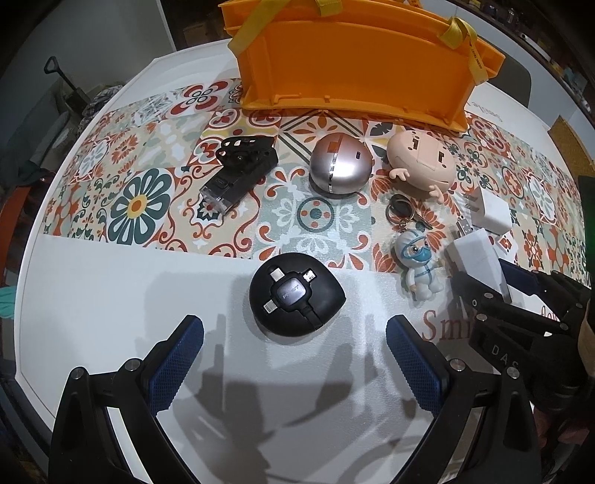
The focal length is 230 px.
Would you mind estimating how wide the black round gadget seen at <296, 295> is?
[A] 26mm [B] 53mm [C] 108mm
B
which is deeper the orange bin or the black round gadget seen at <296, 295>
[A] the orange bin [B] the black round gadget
A
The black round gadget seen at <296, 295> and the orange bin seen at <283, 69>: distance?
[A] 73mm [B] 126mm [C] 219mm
C
